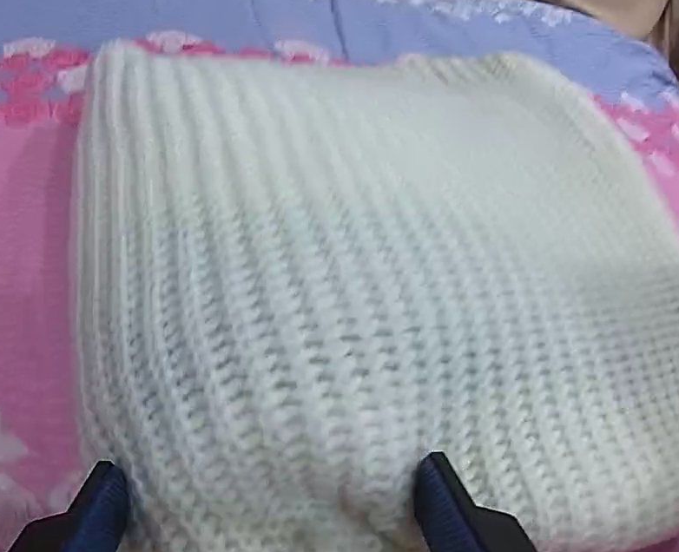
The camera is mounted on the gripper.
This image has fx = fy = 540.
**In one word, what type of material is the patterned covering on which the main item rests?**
Fabric

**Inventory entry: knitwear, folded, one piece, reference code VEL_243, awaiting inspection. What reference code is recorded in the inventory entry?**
The reference code is VEL_243.

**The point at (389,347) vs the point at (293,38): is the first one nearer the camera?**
yes

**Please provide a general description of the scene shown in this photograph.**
A white, chunky ribbed knit garment lies folded on a pink and blue patterned cloth. Two dark gripper fingers with blue inner faces are visible at the lower edge of the view.

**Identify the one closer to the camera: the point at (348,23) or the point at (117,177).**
the point at (117,177)

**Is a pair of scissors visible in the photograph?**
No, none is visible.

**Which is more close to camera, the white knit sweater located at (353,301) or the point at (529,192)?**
the white knit sweater located at (353,301)

